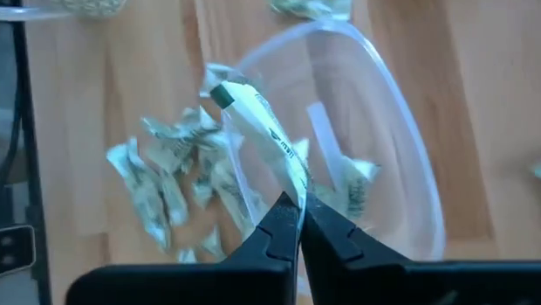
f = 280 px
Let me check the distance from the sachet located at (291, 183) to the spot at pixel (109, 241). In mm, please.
They're about 252 mm apart.
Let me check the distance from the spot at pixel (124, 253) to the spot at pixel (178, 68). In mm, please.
They're about 177 mm apart.
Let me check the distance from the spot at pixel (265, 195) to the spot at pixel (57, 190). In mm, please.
They're about 242 mm apart.
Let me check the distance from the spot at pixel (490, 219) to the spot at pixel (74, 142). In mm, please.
They're about 358 mm apart.
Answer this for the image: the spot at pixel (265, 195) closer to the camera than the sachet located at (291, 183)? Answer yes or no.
No
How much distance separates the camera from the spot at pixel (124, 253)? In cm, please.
It's 26.2 cm away.
